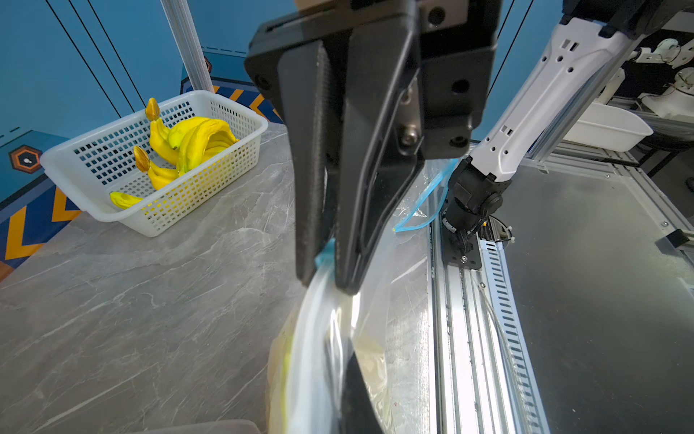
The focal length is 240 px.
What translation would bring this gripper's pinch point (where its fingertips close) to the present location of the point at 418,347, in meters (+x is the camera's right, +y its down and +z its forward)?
(0.120, 0.142, 0.275)

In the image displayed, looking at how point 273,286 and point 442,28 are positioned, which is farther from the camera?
point 273,286

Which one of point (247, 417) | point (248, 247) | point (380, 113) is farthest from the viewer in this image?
point (248, 247)

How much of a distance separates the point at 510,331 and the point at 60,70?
35.99 inches

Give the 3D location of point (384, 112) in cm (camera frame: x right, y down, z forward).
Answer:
(1.4, -3.0, 7.7)

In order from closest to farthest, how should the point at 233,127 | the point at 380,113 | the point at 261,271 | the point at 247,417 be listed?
the point at 380,113, the point at 247,417, the point at 261,271, the point at 233,127

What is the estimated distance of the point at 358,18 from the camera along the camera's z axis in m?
0.09

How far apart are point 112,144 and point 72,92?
104 mm

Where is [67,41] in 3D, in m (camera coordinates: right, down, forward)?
(-0.517, -0.306, 0.461)

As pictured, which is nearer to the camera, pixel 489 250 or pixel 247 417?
pixel 247 417

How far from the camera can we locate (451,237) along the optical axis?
496mm

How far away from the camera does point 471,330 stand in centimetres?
39.0

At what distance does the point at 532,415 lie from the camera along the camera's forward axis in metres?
0.33

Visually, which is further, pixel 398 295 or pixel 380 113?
pixel 398 295

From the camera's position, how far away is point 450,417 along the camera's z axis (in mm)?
320

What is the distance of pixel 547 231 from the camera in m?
0.53

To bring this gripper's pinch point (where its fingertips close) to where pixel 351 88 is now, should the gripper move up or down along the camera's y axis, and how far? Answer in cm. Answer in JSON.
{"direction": "up", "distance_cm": 9.0}

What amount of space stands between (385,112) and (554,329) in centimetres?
50.8

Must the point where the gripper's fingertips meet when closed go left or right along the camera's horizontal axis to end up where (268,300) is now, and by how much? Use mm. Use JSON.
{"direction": "left", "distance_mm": 118}

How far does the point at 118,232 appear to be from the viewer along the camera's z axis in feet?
1.55

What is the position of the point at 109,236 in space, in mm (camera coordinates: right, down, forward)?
(-442, 42, 467)

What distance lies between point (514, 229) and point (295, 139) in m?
0.59

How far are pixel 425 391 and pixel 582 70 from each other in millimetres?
433

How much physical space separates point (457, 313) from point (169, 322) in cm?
46.0

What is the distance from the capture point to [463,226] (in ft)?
1.58

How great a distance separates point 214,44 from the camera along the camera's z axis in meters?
0.69

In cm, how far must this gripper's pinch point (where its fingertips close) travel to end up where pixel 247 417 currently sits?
31.1
